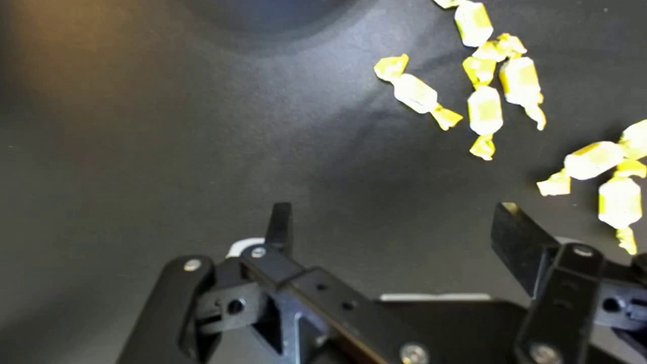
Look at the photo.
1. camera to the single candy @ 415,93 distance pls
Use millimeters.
Somewhere near 211mm.
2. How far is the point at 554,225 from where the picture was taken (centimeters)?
22.6cm or so.
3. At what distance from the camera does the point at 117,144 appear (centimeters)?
About 25.8cm from the camera.
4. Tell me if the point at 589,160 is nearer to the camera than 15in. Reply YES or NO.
YES
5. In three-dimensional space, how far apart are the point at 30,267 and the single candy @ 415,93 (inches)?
Looks like 12.3in.
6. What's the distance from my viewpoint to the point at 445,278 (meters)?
Estimated at 0.242m.
